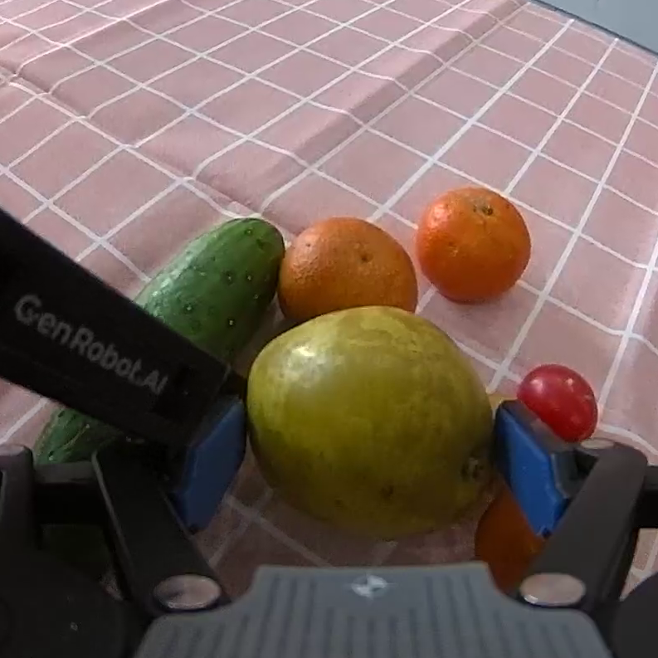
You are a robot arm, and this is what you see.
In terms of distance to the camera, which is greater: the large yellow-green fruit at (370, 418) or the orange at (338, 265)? The orange
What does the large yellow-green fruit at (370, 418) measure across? Approximately 5.1 cm
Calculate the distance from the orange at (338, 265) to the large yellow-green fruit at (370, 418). Approximately 7.9 cm
